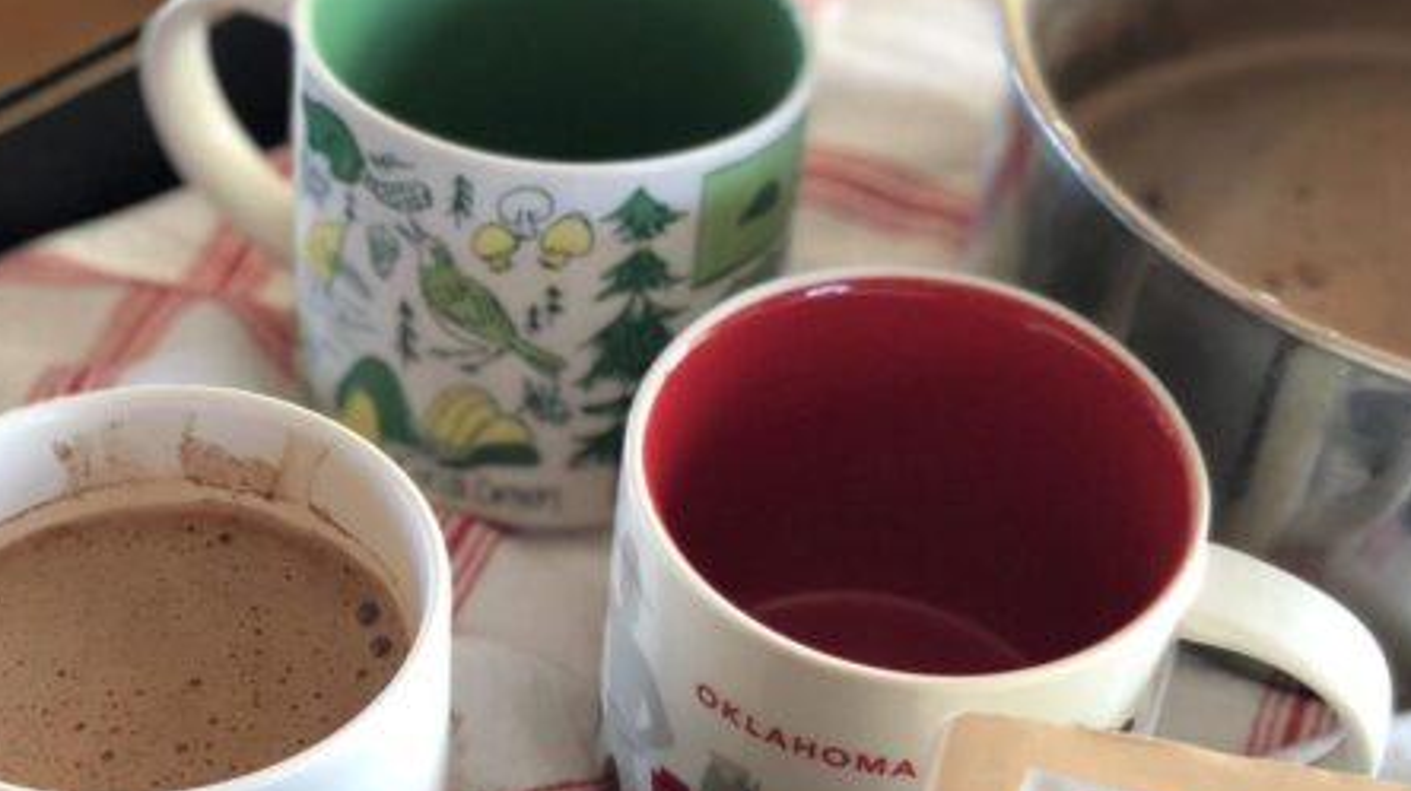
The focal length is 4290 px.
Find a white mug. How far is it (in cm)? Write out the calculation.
Location: (904, 582)
Endpoints: (605, 735), (1190, 436)
Size in the image = √((1190 - 605)² + (735 - 436)²) = 657 px
Actual size ≈ 10.2 cm
Distance = focal length · actual size / size in the image = 4290 · 10.2 / 657 = 66.6 cm
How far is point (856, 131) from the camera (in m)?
0.82
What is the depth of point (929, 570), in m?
0.71
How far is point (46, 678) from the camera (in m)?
0.61
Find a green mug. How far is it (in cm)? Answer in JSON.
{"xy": [503, 166], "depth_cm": 67.0}
